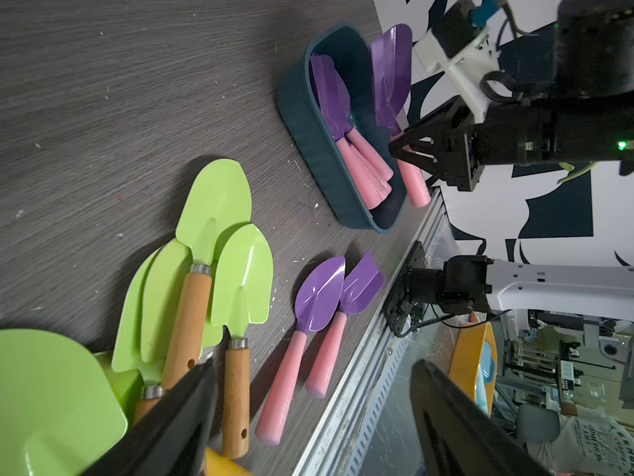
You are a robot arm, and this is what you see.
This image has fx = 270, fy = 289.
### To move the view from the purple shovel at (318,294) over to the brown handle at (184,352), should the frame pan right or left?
left

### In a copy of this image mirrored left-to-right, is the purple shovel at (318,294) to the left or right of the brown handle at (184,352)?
left

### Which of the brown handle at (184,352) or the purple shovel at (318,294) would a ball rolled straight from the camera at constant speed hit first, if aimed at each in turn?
the brown handle

